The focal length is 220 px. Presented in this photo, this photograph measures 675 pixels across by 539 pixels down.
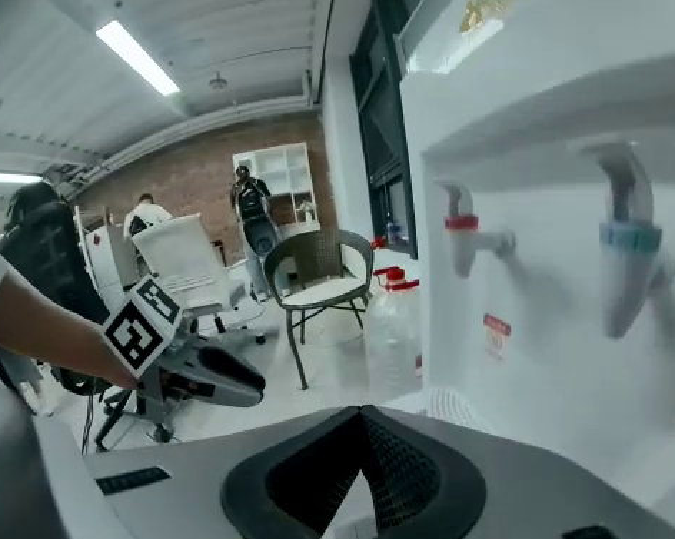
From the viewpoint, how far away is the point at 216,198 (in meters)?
3.010

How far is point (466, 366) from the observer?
0.207m

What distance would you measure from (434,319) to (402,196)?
6.119ft

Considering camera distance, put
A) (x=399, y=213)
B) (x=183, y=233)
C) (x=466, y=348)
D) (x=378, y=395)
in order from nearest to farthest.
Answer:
(x=466, y=348) → (x=378, y=395) → (x=183, y=233) → (x=399, y=213)

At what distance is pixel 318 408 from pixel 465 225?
0.945 metres

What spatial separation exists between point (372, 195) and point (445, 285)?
7.218ft

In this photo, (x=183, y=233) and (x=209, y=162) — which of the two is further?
(x=209, y=162)

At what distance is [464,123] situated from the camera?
0.427 feet

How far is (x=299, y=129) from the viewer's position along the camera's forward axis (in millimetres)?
2945

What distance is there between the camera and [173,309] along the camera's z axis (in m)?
0.228

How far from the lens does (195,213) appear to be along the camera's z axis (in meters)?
2.999

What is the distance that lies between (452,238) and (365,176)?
7.525ft

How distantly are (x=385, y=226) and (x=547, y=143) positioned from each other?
2.269m

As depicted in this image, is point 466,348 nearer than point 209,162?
Yes

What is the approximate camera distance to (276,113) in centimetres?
281.5

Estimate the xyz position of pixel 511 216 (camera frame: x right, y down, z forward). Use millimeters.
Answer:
(130, -45, 133)

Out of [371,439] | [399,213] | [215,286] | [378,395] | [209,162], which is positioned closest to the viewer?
[371,439]

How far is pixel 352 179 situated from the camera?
2.208 metres

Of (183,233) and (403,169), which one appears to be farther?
(403,169)

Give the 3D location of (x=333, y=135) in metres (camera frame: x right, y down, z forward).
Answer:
(-0.070, -1.473, 2.229)

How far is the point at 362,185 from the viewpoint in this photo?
222.9 centimetres

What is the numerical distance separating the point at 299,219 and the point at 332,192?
62.8cm

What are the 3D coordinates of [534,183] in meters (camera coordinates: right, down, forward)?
(0.129, -0.063, 0.108)
